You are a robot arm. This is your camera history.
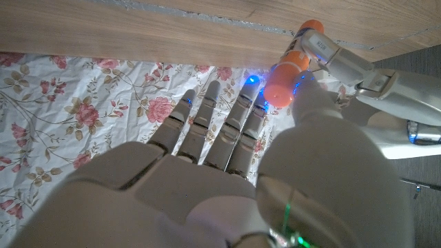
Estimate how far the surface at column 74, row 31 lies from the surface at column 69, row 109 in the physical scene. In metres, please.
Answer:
0.222 m
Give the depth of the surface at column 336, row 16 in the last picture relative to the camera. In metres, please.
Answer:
0.316 m
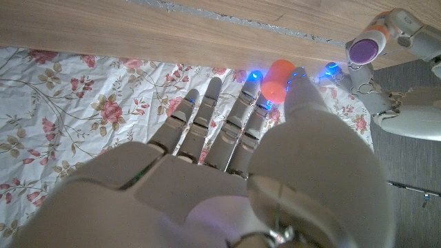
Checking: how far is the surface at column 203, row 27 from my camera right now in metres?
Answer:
0.325 m
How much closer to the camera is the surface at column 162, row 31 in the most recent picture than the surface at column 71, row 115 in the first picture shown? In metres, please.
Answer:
0.095 m
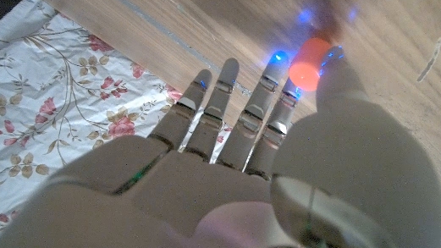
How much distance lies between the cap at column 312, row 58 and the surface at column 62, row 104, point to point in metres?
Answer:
0.532 m
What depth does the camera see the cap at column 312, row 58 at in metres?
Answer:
0.119 m
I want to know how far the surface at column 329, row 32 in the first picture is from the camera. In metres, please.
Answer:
0.378 m
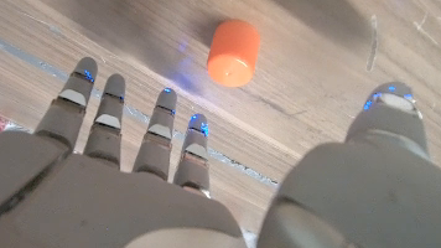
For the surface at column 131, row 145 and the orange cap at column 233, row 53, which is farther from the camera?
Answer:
the surface at column 131, row 145
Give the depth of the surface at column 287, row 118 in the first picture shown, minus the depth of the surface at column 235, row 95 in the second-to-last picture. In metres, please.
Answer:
0.349 m
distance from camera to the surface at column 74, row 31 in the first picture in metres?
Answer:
0.303 m
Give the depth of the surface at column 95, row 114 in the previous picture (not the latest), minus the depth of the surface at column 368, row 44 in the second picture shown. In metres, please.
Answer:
0.319 m
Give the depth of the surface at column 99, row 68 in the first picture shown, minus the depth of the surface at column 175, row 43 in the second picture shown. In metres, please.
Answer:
0.060 m
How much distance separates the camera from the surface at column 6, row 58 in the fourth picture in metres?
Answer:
0.245 m
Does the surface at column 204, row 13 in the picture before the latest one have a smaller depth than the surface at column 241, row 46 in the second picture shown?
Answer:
yes
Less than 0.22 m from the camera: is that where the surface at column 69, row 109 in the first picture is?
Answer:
no
